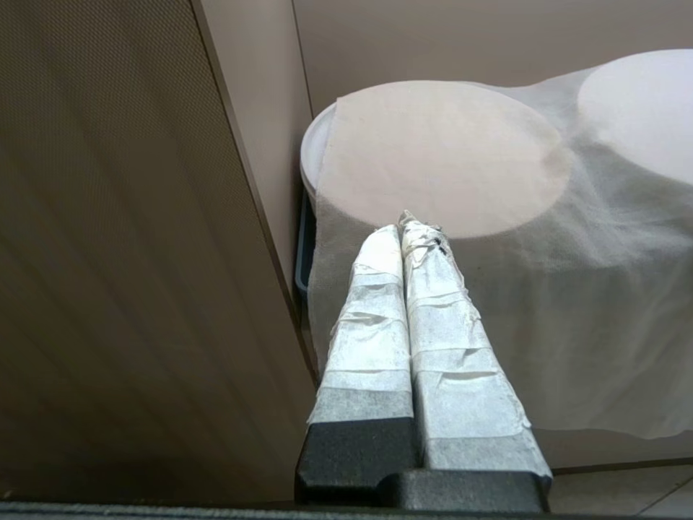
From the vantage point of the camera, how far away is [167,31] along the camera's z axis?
0.692ft

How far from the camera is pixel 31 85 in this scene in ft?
0.754

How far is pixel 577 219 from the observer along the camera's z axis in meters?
0.364

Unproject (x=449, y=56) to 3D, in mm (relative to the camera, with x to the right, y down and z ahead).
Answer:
(128, -252, 572)

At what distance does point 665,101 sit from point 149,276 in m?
0.479

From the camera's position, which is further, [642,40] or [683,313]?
[642,40]

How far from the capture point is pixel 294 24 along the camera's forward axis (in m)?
0.522

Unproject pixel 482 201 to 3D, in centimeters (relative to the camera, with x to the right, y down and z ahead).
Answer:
(10.9, -4.6, 36.8)

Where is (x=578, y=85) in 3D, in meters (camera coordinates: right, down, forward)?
(0.245, -0.184, 0.480)

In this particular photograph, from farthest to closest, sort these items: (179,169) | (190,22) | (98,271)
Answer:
(98,271) > (179,169) > (190,22)

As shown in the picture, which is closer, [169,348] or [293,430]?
[169,348]

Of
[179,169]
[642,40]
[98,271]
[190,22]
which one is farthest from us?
[642,40]

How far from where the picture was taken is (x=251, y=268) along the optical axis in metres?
0.320

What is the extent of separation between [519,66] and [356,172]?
326 mm

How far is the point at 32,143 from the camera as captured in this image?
9.94 inches

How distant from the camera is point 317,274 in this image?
367mm

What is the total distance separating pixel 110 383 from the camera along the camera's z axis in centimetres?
42.5

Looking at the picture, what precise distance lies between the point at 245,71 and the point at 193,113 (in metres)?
0.061

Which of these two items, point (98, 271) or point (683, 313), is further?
point (683, 313)

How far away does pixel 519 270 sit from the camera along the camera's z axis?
13.83 inches

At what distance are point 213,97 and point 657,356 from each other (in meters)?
0.436

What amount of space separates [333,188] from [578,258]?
0.661ft

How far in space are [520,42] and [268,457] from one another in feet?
1.911
